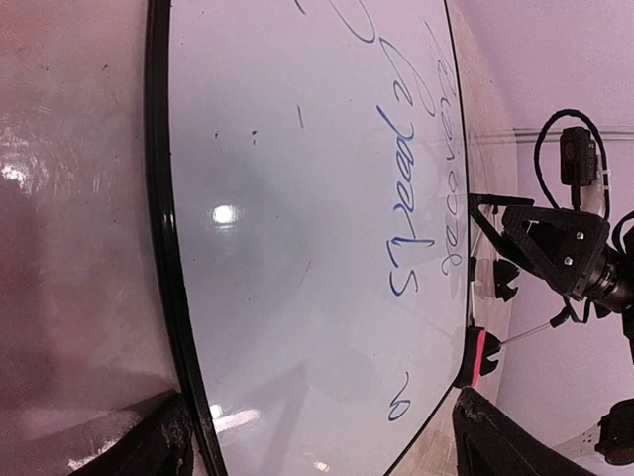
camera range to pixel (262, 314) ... 12.3 cm
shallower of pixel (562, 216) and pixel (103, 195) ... pixel (103, 195)
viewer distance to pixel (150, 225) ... 8.6 cm
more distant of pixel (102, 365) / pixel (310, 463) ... pixel (310, 463)
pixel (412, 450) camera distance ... 25.8 cm
